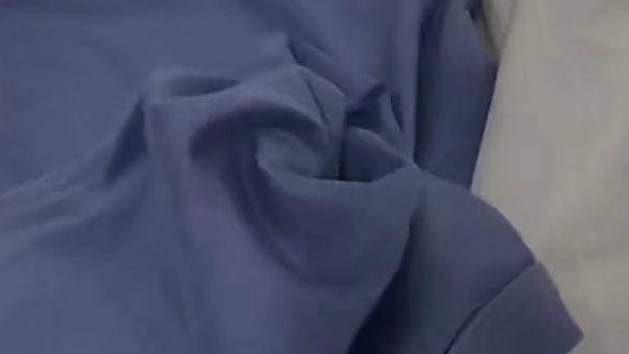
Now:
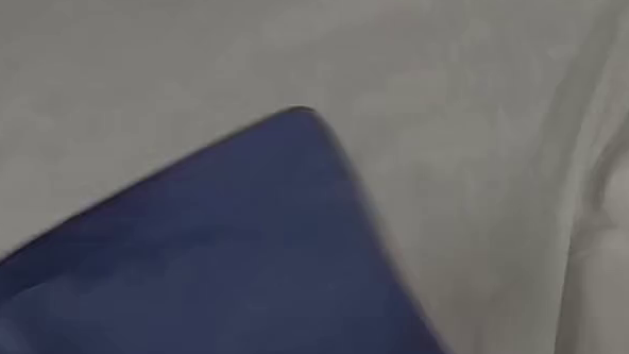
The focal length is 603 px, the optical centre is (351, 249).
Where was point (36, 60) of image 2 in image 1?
out of view
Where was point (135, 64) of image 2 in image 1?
out of view
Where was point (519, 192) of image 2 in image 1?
out of view
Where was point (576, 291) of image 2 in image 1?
out of view
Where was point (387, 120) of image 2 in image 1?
out of view
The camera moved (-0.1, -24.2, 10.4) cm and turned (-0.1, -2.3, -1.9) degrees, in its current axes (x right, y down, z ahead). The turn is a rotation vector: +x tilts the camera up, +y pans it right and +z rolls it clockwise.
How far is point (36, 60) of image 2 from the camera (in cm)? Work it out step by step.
Same point in image 1: out of view, so can't triangulate
Estimated depth ≈ 34.4 cm
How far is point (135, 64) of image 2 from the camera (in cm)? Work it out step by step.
Same point in image 1: out of view, so can't triangulate
Estimated depth ≈ 31.8 cm
